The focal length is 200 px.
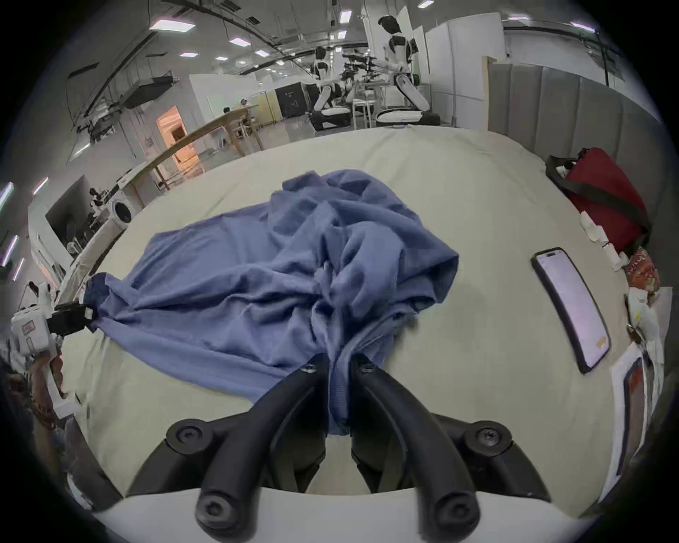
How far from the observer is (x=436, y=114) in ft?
5.074

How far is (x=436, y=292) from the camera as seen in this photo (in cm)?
15.2

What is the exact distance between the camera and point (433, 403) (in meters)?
0.117

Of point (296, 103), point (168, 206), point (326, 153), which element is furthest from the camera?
point (296, 103)

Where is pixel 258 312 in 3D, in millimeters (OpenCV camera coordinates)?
(-64, 32, 149)

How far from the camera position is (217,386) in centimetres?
12.7

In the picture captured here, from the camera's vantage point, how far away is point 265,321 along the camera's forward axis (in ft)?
0.486

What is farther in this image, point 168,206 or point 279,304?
point 168,206

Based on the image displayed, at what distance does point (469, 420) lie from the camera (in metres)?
0.101

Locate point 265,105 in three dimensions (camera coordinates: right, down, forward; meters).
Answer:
(-2.637, -5.951, 5.223)

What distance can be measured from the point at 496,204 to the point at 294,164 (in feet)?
1.574

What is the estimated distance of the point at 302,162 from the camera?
48.7cm

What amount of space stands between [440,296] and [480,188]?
0.260 m

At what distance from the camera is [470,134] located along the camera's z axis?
51.7 centimetres

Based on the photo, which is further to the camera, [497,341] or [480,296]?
[480,296]

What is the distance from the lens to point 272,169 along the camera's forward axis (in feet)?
1.636

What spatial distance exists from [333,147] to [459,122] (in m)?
2.818

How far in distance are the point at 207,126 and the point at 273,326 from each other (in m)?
1.874

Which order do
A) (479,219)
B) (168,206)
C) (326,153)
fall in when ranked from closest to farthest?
(479,219)
(326,153)
(168,206)

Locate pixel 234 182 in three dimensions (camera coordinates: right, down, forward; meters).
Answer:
(-0.316, -0.268, 0.511)

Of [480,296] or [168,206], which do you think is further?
[168,206]

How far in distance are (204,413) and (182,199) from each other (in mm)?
780

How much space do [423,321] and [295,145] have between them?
2.582 ft
